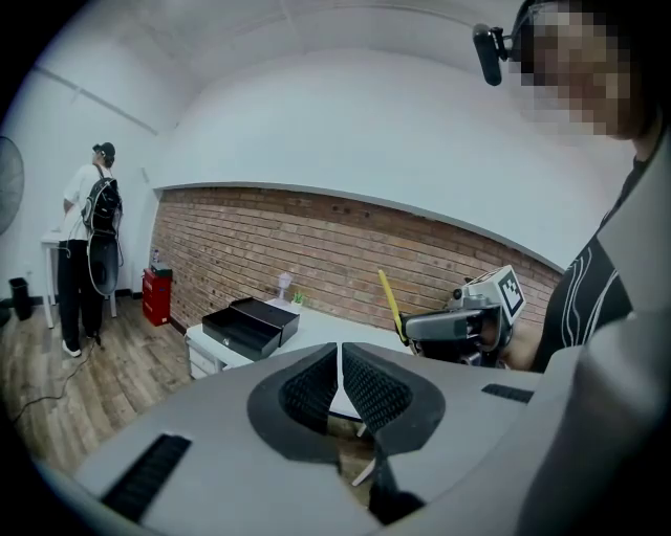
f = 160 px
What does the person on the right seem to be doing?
Holding a yellow object with a handheld gripper

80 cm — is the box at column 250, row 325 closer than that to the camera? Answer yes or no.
Yes

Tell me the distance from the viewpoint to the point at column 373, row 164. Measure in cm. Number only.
72.4

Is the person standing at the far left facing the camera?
No, that person has their back to the camera.

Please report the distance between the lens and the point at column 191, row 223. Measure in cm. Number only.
111.3

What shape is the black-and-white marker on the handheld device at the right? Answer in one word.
Square

